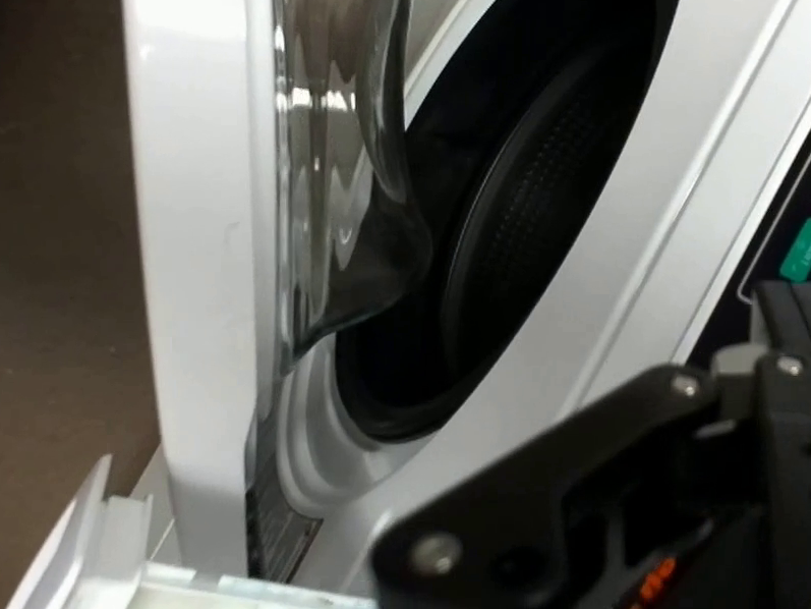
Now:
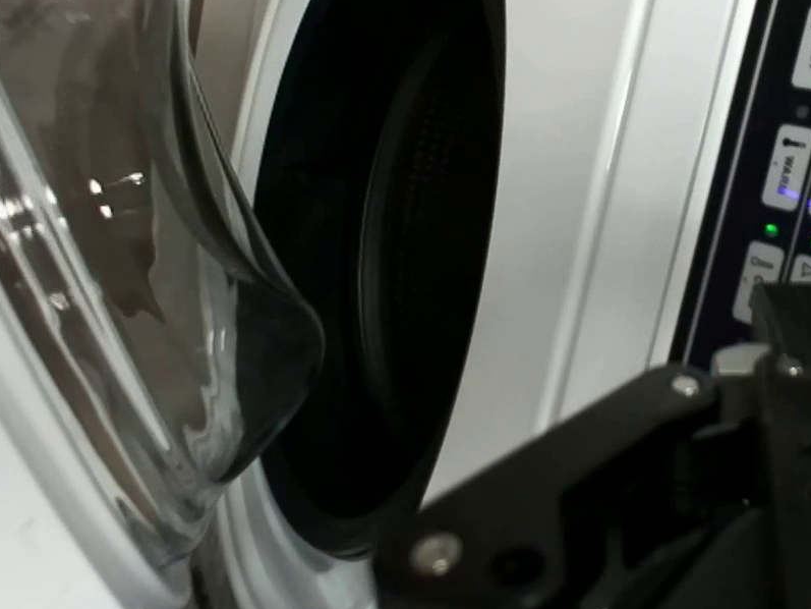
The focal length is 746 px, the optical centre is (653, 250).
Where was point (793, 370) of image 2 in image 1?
on the gripper
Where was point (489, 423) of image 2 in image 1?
[578, 288]
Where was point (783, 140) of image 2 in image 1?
out of view
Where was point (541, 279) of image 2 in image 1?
[658, 174]
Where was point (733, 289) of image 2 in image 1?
out of view
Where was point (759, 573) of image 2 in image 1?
on the gripper
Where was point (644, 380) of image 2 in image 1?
on the gripper
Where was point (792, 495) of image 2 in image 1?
on the gripper
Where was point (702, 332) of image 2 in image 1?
[791, 204]
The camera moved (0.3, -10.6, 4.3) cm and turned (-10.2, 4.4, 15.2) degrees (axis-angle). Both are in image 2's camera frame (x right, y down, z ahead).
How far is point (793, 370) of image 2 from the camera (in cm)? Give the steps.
Same point in image 1: it moves with the camera, so can't triangulate
Estimated depth ≈ 12.7 cm
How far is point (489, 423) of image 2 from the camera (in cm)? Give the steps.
Same point in image 1: (578, 288)
Lens distortion: small
Without the rotation = (578, 288) rotated by (10.2, -4.4, -15.2) degrees = (515, 182)
Disparity in y = 182 − 423 = -241 px
Pixels from centre = 182 − 250 = -68 px
Depth = (focal length × move down − pixels from centre × move ahead) ÷ disparity = (746 × (-10.6) − (-68) × 4.3) ÷ (-241) = (-7907.6 − (-292.4)) ÷ (-241) = -7615.2 ÷ (-241) = 31.6 cm
